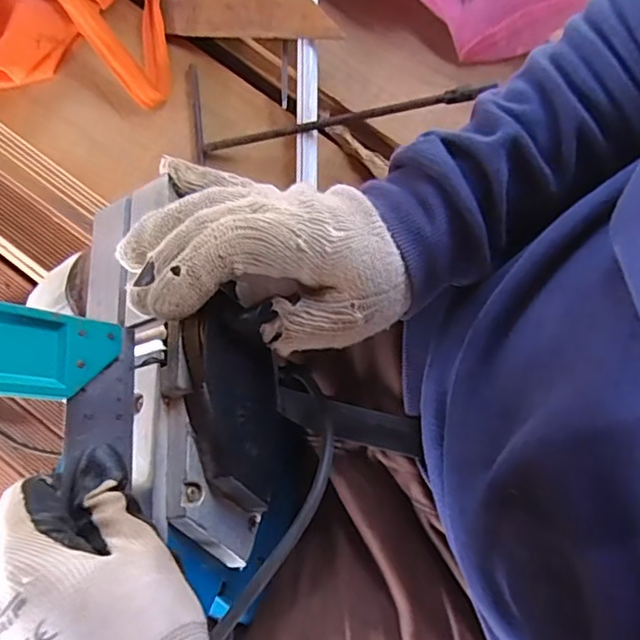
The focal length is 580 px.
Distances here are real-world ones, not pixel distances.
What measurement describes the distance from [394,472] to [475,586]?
7.9cm

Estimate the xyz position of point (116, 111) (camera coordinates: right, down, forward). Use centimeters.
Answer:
(-20.6, -20.8, 58.0)

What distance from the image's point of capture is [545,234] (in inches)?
11.95

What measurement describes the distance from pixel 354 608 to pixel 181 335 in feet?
0.64

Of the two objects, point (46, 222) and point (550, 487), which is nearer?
point (550, 487)

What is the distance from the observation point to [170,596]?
0.696ft

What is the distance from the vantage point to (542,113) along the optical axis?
32.8cm

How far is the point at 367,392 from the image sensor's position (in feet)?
1.24

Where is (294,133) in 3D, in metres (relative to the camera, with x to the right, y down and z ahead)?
(-0.027, -0.179, 0.567)

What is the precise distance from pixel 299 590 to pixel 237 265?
0.672ft

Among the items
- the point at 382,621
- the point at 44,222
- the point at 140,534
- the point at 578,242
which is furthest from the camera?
the point at 44,222

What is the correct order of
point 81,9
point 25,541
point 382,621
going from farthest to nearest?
1. point 81,9
2. point 382,621
3. point 25,541

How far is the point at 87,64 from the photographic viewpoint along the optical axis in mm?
594

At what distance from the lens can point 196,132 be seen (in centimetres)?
58.3

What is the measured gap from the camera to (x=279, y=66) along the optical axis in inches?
23.73

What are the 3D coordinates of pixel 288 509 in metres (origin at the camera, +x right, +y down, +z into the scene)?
(-0.023, 0.132, 0.394)

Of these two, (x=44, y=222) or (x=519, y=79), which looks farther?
(x=44, y=222)

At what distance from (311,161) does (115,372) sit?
34.5cm

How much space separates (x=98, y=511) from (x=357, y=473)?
6.95 inches

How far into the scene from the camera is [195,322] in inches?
11.64

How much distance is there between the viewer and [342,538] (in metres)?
0.36

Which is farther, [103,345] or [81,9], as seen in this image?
[81,9]

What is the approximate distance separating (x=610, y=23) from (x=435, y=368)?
21.1 centimetres
